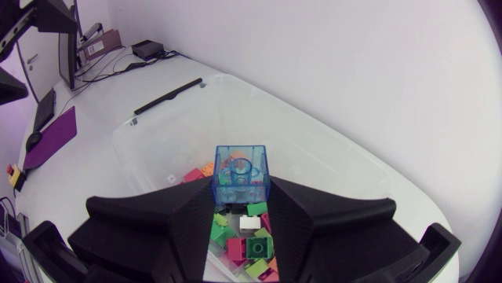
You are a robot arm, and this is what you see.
Can you tell whether the translucent blue brick is broader than 15 mm? -> yes
What's the distance from my viewpoint to the translucent blue brick? -> I'd estimate 102 mm.
